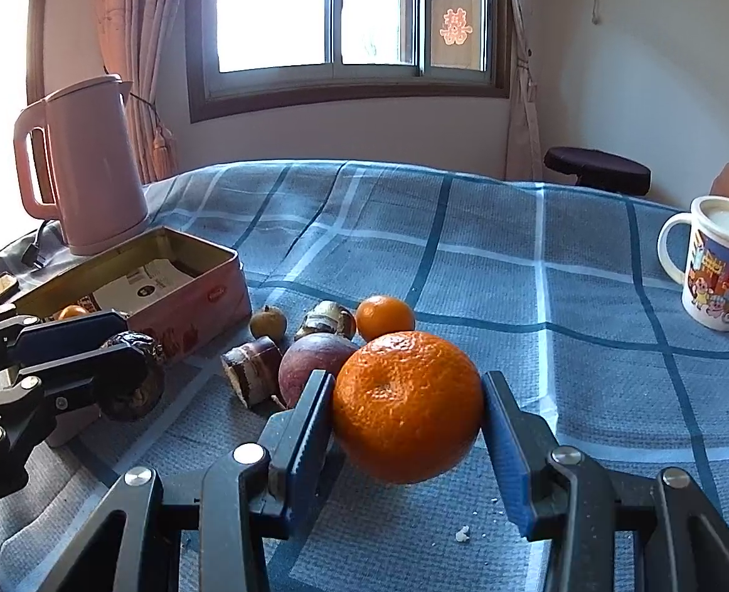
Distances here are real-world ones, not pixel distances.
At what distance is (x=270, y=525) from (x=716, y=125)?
2.449 meters

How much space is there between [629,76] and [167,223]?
2.395 meters

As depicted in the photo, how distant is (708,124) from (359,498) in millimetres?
2406

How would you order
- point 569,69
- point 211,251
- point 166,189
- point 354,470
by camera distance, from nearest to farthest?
point 354,470, point 211,251, point 166,189, point 569,69

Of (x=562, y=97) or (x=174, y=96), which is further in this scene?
(x=562, y=97)

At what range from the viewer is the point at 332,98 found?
1342 millimetres

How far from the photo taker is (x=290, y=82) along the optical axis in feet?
4.157

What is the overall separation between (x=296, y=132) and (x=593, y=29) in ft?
6.251

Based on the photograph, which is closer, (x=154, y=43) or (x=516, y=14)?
(x=154, y=43)

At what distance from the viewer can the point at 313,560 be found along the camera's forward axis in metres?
0.133

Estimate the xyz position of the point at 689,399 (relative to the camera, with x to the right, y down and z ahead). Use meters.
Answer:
(0.207, 0.071, 0.176)

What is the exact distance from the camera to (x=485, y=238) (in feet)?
1.167

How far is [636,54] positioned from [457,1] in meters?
1.094

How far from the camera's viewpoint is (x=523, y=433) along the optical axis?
0.269ft

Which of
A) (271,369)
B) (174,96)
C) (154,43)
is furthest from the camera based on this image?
(174,96)

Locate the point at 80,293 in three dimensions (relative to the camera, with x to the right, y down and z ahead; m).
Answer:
(-0.270, 0.001, 0.292)

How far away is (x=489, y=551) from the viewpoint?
0.130 meters

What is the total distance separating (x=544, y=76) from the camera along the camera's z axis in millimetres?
1987

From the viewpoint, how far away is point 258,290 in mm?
319

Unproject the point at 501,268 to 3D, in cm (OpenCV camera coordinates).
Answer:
(12.2, -2.4, 32.8)

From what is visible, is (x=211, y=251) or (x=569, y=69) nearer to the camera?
(x=211, y=251)

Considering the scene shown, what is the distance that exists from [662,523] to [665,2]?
2.554 meters

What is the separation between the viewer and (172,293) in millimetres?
231
